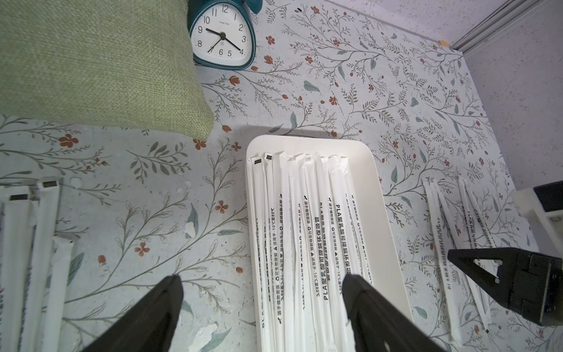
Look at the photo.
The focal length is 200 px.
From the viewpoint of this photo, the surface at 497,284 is 25.7 cm away.
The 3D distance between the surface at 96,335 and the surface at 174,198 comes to 12.2 cm.
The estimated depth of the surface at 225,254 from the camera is 21.7 cm.
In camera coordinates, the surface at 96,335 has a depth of 16.4 cm.
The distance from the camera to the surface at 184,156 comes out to 23.1 cm.
